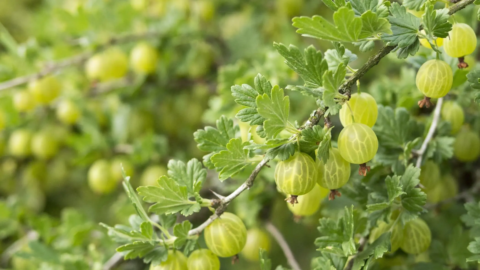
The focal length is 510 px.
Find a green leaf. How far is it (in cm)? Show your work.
Location: (329, 29)
Edge pixels: (294, 26), (361, 26)
Size in the image = 361 - 294 = 67 px
True size: about 2.5 cm
Depth = focal length * true size / size in the image = 510 * 2.5 / 67 = 19.0 cm
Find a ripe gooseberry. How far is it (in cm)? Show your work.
Location: (226, 235)
Edge pixels: (215, 253), (237, 216)
Size in the image = sqrt((237 - 215)^2 + (253 - 216)^2) = 43 px
True size: about 1.9 cm
Depth = focal length * true size / size in the image = 510 * 1.9 / 43 = 22.5 cm
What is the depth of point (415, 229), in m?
0.244
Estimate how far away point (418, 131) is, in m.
0.275
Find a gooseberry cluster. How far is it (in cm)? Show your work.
Location: (337, 163)
Edge pixels: (288, 207), (377, 107)
Size in the image = sqrt((377 - 288)^2 + (207 - 107)^2) = 134 px
True size: about 5.6 cm
Depth = focal length * true size / size in the image = 510 * 5.6 / 134 = 21.3 cm
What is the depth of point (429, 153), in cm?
25.7
